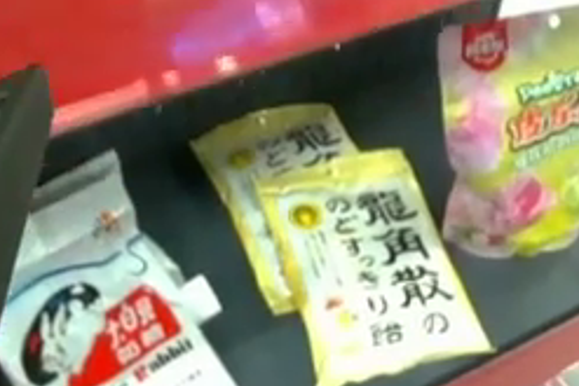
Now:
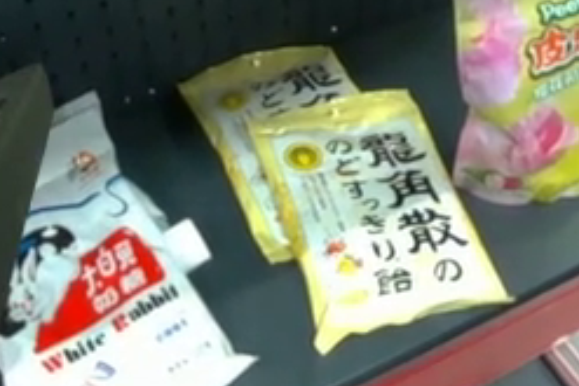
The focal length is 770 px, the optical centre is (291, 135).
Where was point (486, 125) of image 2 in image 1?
[471, 191]
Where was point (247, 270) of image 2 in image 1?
[254, 320]
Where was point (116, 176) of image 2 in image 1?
[135, 236]
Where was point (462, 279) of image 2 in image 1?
[449, 331]
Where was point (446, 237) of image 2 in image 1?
[434, 292]
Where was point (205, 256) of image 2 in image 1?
[216, 308]
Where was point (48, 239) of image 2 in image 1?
[76, 296]
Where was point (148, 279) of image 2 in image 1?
[166, 333]
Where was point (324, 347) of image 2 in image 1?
out of view
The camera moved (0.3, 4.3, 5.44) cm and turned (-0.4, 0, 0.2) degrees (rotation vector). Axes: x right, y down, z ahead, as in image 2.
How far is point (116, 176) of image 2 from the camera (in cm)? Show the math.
In image 1: (135, 236)
Lens distortion: small
Without the rotation = (135, 236) rotated by (0.4, 0, -0.2) degrees = (135, 231)
Parallax in y = 231 - 176 = 55 px
Pixels from centre = 231 - 135 = 96 px
Depth = (focal length × move down - pixels from centre × move ahead) / parallax = (770 × 4.3 - 96 × 5.44) / 55 = (3311 - 522.24) / 55 = 2788.76 / 55 = 50.7 cm
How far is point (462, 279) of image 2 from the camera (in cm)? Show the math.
In image 1: (449, 331)
Lens distortion: small
Without the rotation = (449, 331) rotated by (0.4, 0, -0.2) degrees = (449, 325)
Parallax in y = 325 - 279 = 46 px
Pixels from centre = 325 - 135 = 190 px
Depth = (focal length × move down - pixels from centre × move ahead) / parallax = (770 × 4.3 - 190 × 5.44) / 46 = (3311 - 1033.6) / 46 = 2277.4 / 46 = 49.5 cm
